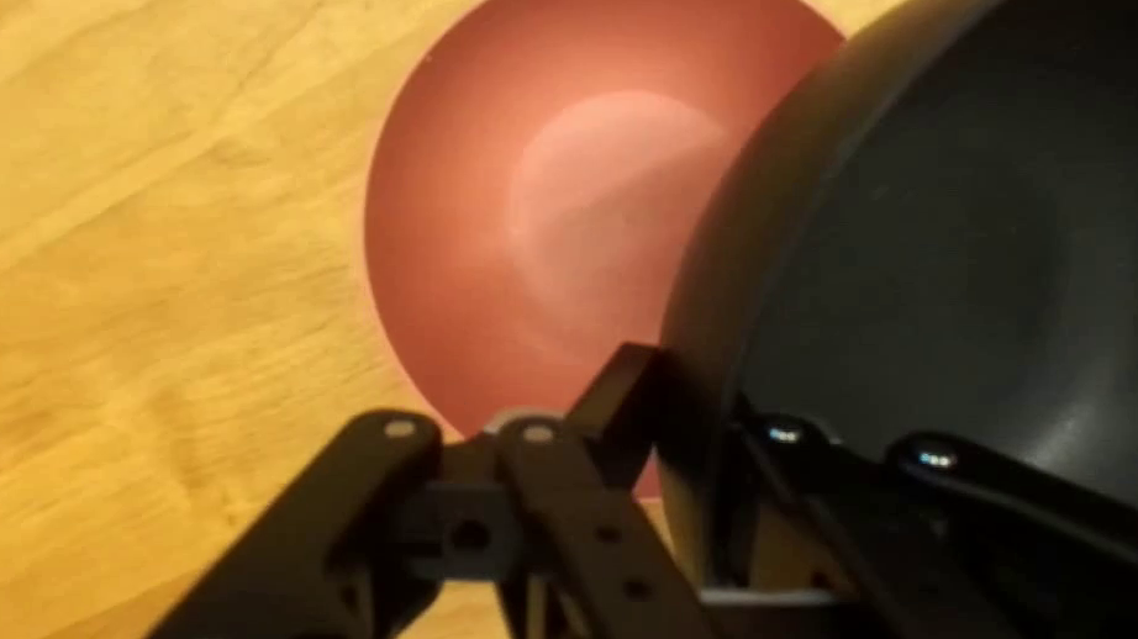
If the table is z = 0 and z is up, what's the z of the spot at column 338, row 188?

Around 0.0 centimetres.

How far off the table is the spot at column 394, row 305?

Around 5.7 centimetres.

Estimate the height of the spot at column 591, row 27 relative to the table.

Around 2.7 centimetres.

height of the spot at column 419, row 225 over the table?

Around 3.8 centimetres.

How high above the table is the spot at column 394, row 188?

Around 5.2 centimetres.

